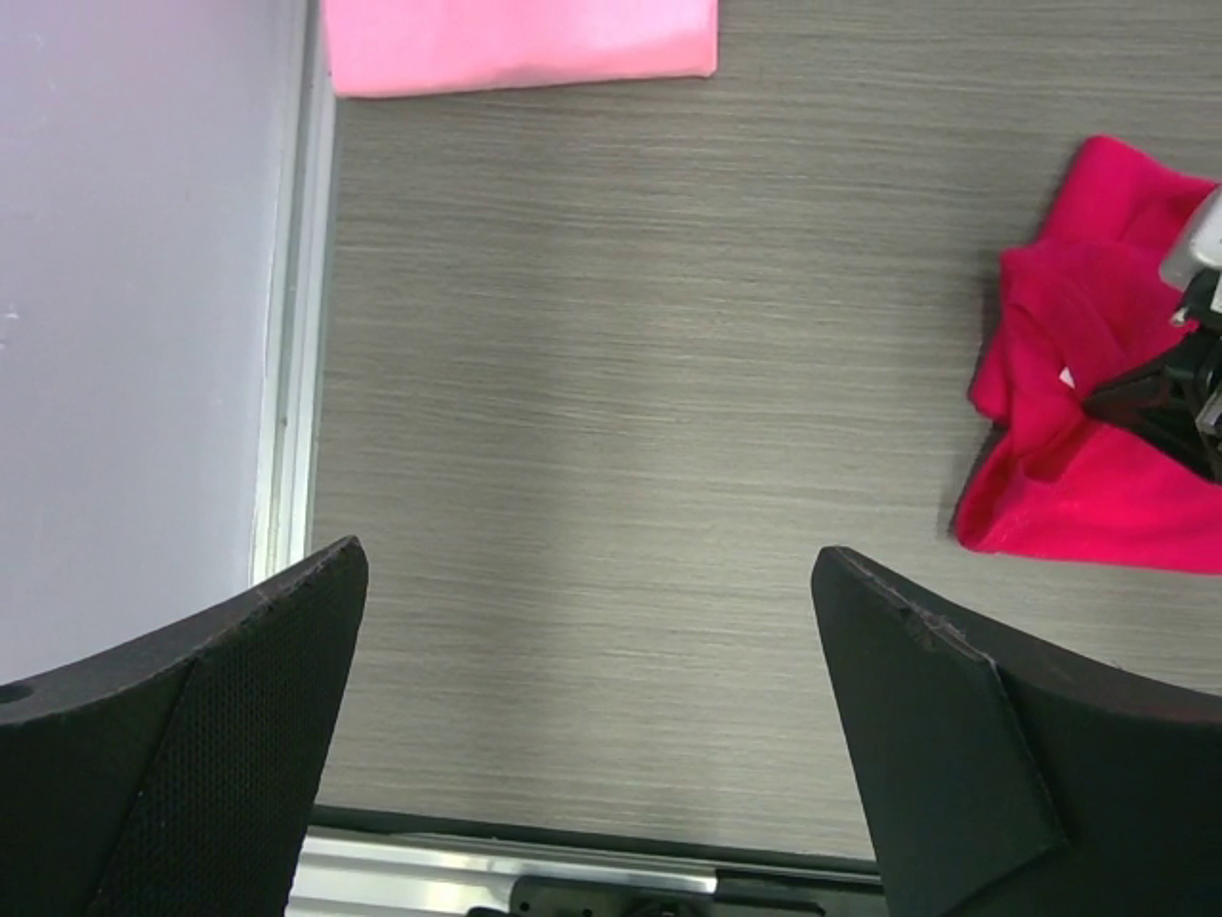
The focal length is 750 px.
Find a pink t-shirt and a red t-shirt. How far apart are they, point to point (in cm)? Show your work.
Pink t-shirt: at (514, 37), depth: about 44.2 cm
Red t-shirt: at (1081, 459), depth: about 44.0 cm
Offset across the image: about 41.9 cm
Depth offset = 44.2 - 44.0 = 0.2 cm
Total distance = sqrt(offset across the image^2 + depth offset^2) = sqrt(41.9^2 + 0.2^2) = 41.9 cm
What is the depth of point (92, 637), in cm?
37.0
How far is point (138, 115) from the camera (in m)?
0.37
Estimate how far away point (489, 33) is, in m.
0.44
